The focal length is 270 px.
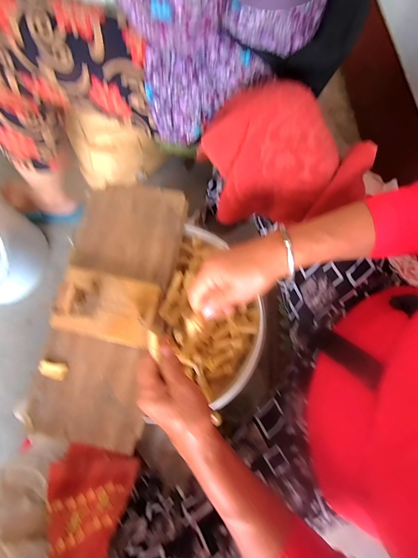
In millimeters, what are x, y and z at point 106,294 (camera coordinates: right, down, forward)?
(-149, 22, 396)

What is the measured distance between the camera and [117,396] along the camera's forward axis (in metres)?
0.39

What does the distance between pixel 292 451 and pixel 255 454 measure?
56 mm

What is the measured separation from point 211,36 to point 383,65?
25.84 inches

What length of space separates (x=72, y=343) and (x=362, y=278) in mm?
436

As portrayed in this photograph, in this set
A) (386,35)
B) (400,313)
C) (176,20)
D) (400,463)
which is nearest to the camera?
(400,463)

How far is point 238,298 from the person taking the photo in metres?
0.31

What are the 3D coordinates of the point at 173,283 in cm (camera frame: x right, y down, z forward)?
(-5.5, 0.7, 42.1)

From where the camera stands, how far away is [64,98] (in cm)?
44.5

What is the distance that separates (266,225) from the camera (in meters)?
0.43

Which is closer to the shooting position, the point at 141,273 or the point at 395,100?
the point at 141,273

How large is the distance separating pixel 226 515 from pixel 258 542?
0.04m

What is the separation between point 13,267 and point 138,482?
0.52 metres

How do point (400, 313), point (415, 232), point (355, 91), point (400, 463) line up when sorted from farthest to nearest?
point (355, 91)
point (400, 313)
point (415, 232)
point (400, 463)

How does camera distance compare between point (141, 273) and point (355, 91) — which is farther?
point (355, 91)

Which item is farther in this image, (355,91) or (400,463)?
(355,91)

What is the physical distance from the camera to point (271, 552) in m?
0.27

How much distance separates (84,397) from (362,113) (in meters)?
1.07

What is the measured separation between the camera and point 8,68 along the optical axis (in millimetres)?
392

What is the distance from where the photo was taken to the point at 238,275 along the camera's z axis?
0.29 meters

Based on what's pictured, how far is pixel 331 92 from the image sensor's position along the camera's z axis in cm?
86.1

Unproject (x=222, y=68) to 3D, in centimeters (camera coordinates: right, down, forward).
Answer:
(1.9, -30.7, 39.7)

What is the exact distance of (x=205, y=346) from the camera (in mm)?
438
